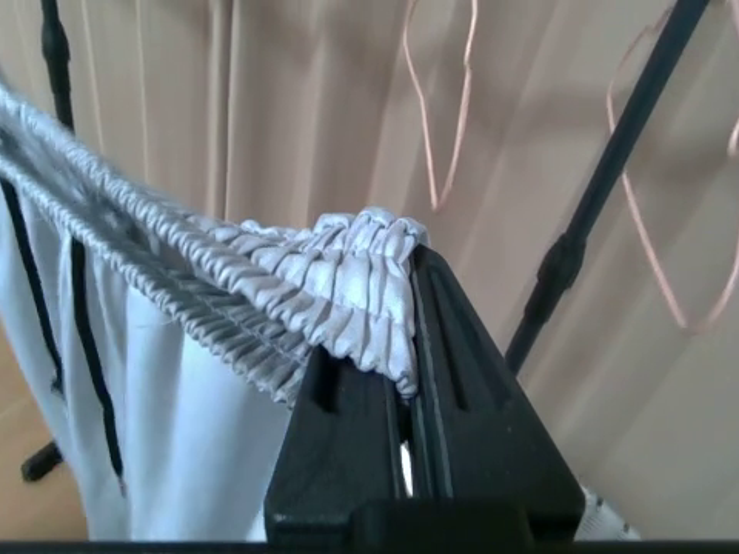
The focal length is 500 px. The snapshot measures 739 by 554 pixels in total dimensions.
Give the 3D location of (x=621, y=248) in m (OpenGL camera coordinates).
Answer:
(0.362, 0.041, -0.736)

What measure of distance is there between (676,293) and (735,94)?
0.276 meters

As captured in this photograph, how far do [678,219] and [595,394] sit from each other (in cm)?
34.1

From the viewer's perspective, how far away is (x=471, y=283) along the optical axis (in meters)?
0.862

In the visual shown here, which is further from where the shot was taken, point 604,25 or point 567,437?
point 567,437

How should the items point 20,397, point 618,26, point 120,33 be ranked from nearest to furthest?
point 618,26, point 120,33, point 20,397

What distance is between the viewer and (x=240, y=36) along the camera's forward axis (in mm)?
748

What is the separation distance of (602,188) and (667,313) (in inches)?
17.63

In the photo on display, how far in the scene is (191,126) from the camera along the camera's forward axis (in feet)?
2.973

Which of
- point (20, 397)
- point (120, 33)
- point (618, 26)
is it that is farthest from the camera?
point (20, 397)

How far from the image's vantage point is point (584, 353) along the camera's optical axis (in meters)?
0.846

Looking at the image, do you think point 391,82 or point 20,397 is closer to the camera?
point 391,82

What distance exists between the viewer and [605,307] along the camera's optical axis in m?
0.790

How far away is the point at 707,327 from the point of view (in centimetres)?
74.9

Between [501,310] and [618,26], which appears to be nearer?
[618,26]

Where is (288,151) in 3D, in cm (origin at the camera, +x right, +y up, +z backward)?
(-13.9, 21.4, -85.4)

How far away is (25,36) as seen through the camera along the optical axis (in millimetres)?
914

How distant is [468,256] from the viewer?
830mm

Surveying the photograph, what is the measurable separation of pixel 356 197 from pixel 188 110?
1.129 feet

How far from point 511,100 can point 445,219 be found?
20.5cm

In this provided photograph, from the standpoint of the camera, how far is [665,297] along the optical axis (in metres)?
0.747

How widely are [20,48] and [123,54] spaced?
0.940 feet

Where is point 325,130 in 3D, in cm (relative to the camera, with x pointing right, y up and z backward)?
(-7.0, 22.8, -78.0)
